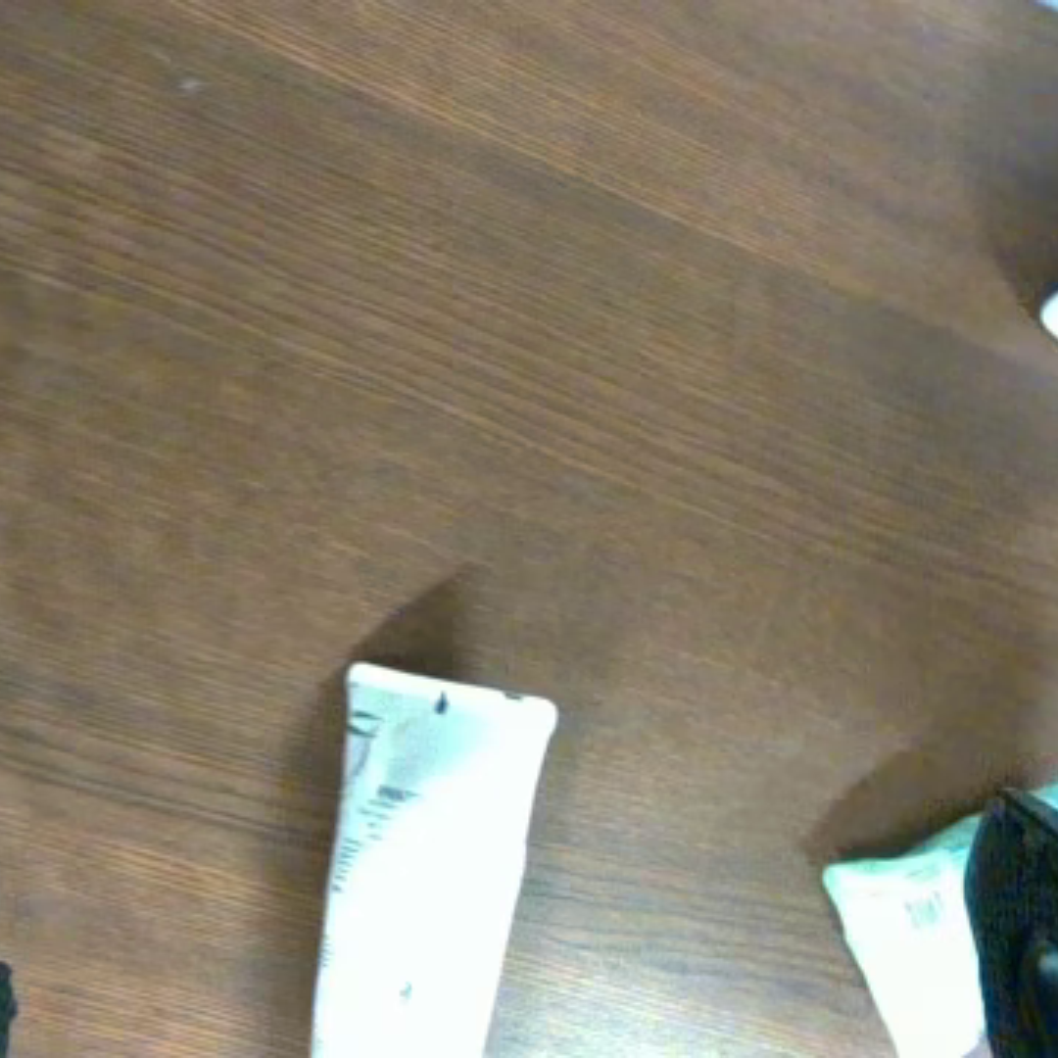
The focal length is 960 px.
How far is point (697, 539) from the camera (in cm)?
36.8
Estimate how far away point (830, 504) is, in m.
0.38
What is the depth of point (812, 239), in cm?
38.0
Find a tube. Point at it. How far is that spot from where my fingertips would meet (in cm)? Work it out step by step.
Where the fingertips would meet: pixel (445, 868), depth ~ 9.5 cm
Tube: pixel (448, 739), depth ~ 31.7 cm
Forward = object depth - fingertip depth = 31.7 - 9.5 = 22.2 cm
Right of the fingertips ~ -0.1 cm
Down from the fingertips ~ 3.5 cm
Total distance = sqrt(forward**2 + right**2 + down**2) = sqrt(22.2**2 + (-0.1)**2 + 3.5**2) = 22.5 cm
